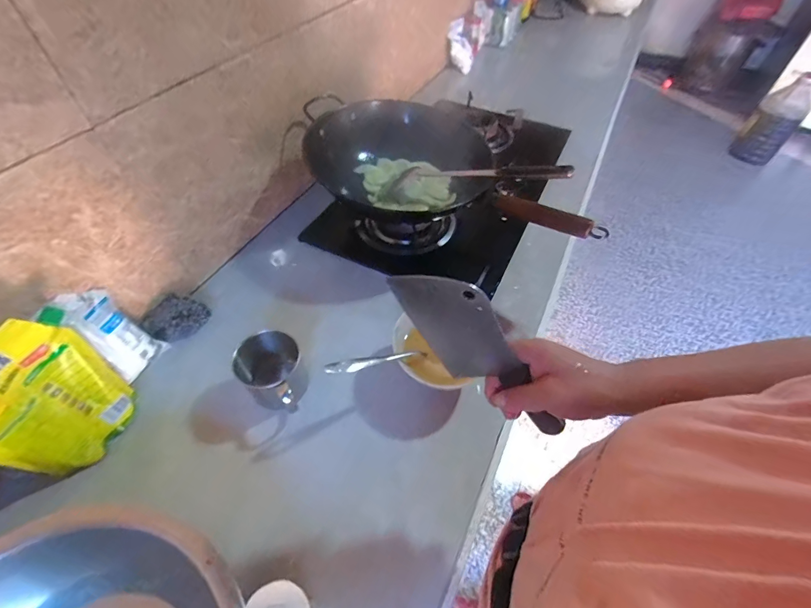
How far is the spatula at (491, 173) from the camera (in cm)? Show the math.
Edges: (380, 190), (571, 165)
Physical span ≈ 35.3 cm
Span in pixels = √((571 - 380)² + (190 - 165)²) = 193 px
Focal length ≈ 380 px
Distance from the camera = focal length × physical span / span in pixels = 380 × 35.3 / 193 = 69.5 cm
